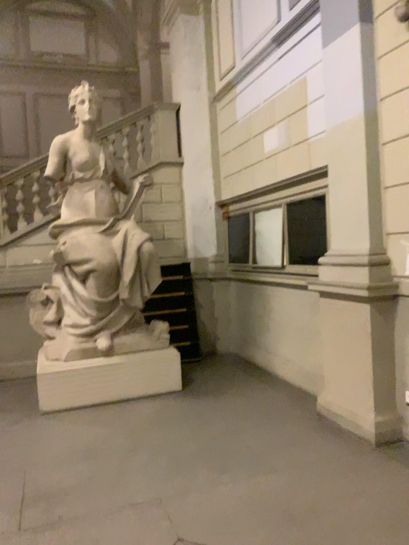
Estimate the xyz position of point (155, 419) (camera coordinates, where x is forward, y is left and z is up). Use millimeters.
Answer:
(4348, 461, -1465)

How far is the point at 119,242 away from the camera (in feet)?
16.2

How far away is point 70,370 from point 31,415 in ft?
1.85

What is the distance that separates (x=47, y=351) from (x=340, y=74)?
4.08 metres

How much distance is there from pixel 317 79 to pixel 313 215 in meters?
1.36

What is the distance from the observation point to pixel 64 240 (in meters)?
4.96

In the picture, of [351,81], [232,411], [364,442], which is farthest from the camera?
[232,411]

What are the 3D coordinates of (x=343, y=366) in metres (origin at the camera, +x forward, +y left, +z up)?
(4.09, -1.26, -0.90)

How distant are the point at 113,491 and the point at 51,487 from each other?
0.46 meters

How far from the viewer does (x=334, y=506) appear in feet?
9.16

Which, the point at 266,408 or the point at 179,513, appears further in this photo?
the point at 266,408

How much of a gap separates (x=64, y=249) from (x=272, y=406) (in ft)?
9.05

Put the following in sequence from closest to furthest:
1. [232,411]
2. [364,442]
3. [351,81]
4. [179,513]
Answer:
[179,513] < [364,442] < [351,81] < [232,411]

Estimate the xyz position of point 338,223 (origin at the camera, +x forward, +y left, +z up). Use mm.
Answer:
(4156, -1236, 394)

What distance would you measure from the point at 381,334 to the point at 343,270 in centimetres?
63

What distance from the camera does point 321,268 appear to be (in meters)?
4.19

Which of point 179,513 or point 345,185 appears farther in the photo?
point 345,185

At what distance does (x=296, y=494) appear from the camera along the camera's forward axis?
2.95 m

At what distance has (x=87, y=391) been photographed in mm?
4875

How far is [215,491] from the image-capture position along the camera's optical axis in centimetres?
302

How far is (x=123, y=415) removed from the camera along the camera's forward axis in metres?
4.50

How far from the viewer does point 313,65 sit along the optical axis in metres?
4.62
